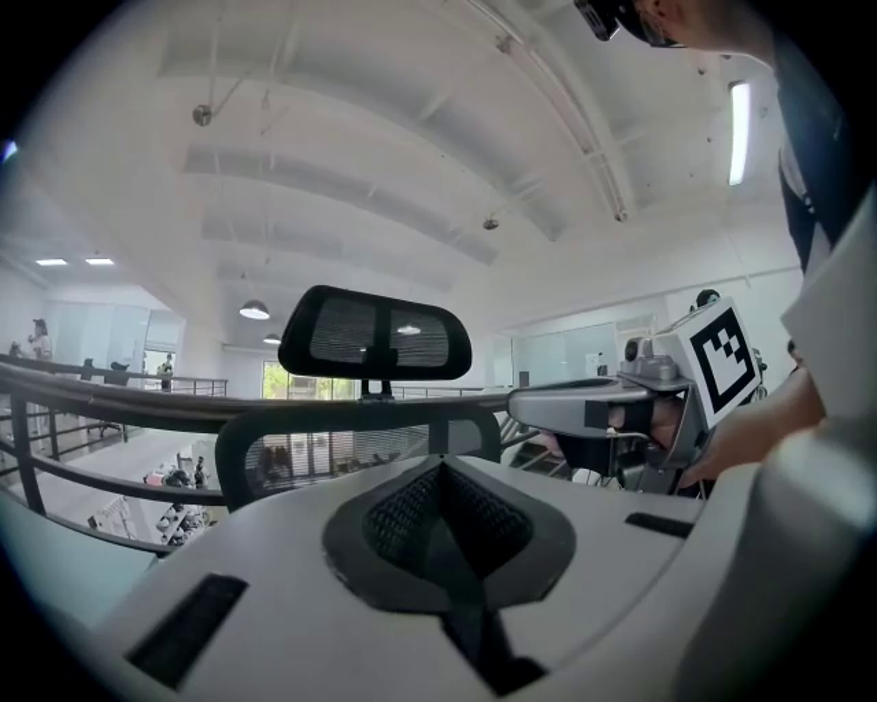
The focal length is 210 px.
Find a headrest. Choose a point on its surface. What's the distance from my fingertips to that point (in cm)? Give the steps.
Where the fingertips would meet: at (454, 446), depth ≈ 11.0 cm
Headrest: at (376, 335), depth ≈ 39.1 cm
Forward = object depth − fingertip depth = 39.1 − 11.0 = 28.1 cm
Right of the fingertips ≈ -13.2 cm
Down from the fingertips ≈ -8.6 cm
Total distance = √(forward² + right² + down²) = √(28.1² + (-13.2)² + (-8.6)²) = 32.2 cm
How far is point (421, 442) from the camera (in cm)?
38.7
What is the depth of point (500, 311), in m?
4.159
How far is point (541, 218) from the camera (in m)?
2.797
